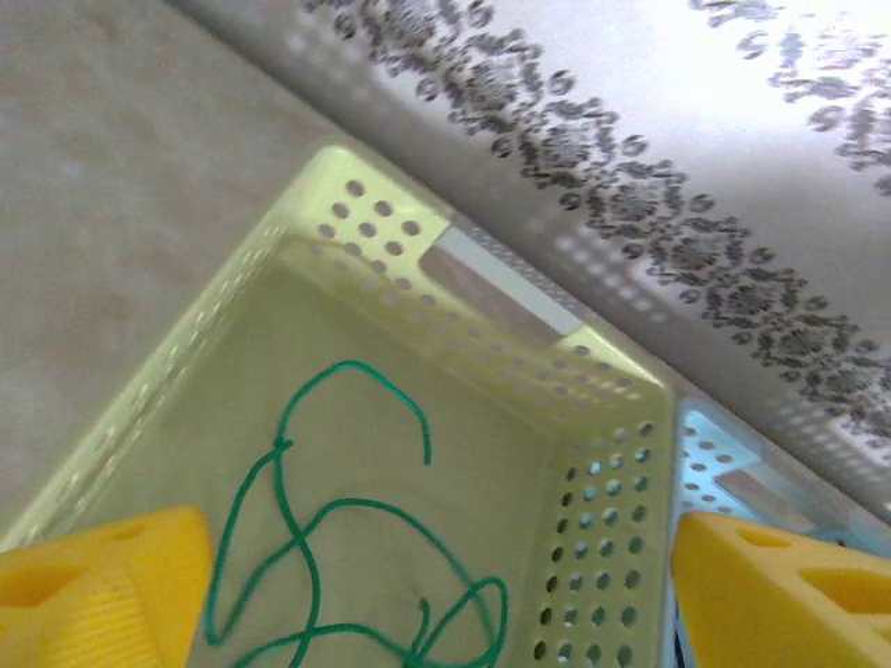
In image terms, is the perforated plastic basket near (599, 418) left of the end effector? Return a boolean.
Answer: false
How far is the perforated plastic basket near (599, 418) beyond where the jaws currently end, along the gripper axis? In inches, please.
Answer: 7.1in along the approach axis.
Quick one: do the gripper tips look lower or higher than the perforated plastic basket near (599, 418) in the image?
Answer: The gripper tips are lower in the image.
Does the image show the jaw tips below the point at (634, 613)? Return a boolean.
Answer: False.
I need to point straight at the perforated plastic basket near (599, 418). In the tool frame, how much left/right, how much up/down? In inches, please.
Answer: Move 3.4in to the right and 3.9in down.
